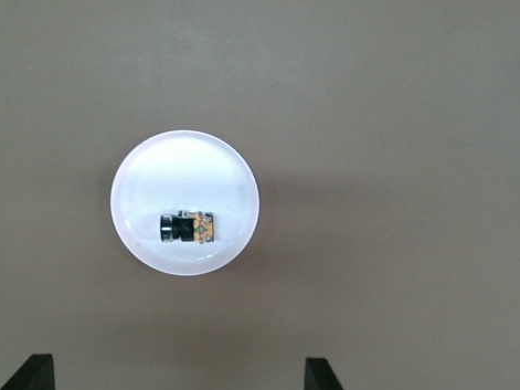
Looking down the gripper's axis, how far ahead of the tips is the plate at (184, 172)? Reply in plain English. 382 millimetres along the approach axis.
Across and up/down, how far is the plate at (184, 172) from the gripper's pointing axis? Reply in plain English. The gripper should go 19 millimetres to the left and 66 millimetres up.
